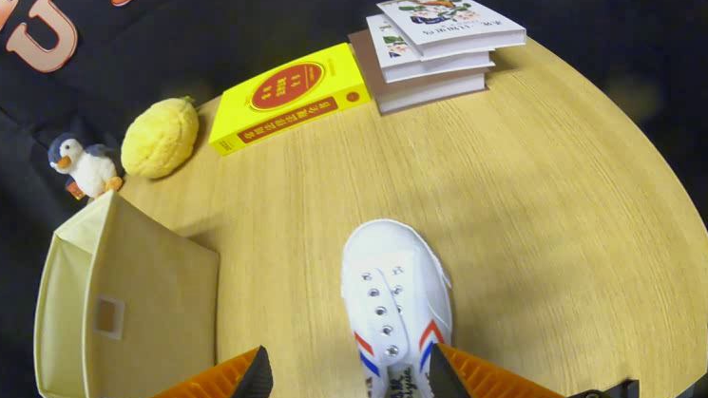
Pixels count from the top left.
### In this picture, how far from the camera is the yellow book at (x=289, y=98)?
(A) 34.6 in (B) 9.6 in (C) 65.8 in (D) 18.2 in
(D) 18.2 in

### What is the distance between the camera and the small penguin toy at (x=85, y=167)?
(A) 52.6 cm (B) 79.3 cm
(A) 52.6 cm

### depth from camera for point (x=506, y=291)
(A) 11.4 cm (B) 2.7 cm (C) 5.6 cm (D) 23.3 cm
(D) 23.3 cm

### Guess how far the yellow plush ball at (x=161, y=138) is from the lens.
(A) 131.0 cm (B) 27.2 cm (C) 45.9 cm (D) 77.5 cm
(C) 45.9 cm

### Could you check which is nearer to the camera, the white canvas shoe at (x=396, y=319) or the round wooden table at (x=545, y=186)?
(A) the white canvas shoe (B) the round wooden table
(A) the white canvas shoe

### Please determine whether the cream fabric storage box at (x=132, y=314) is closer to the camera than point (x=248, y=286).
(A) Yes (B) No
(A) Yes

